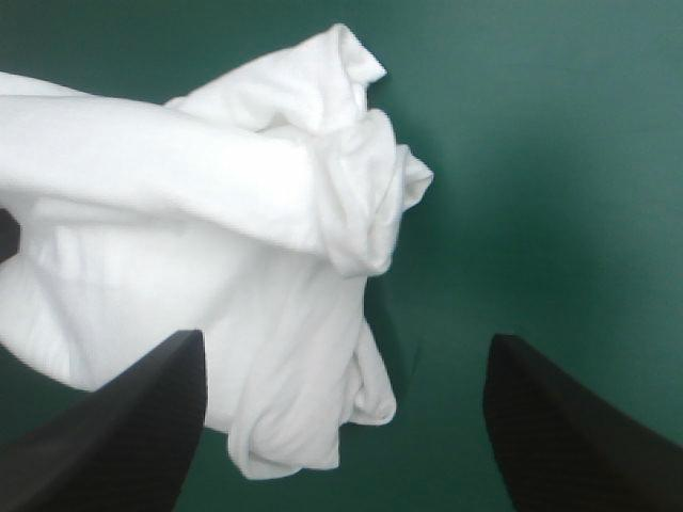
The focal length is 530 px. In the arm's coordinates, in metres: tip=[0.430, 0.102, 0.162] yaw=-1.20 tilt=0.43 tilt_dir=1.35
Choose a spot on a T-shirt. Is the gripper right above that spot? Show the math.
T-shirt: at (213, 213)
Going straight down, the gripper lands at: (421, 292)
Gap right in the picture: about -0.060 m
Gap up in the picture: about 0.031 m
Picture right, in the arm's axes = (cos(yaw), sin(yaw)) = (cos(-1.20), sin(-1.20)) = (0.362, -0.932)
Picture up, in the arm's axes = (-sin(yaw), cos(yaw)) = (0.932, 0.362)
Move = gap right * picture right + gap up * picture up = -0.060 * (0.362, -0.932) + 0.031 * (0.932, 0.362) = (0.007, 0.067) m
Target = tip + move = (0.430, 0.102) + (0.007, 0.067) = (0.437, 0.169) m
Distance to move = sqrt(0.007^2 + 0.067^2) = 0.067 m
Lined up (within 0.02 m)? 0.067 >= 0.02, so no
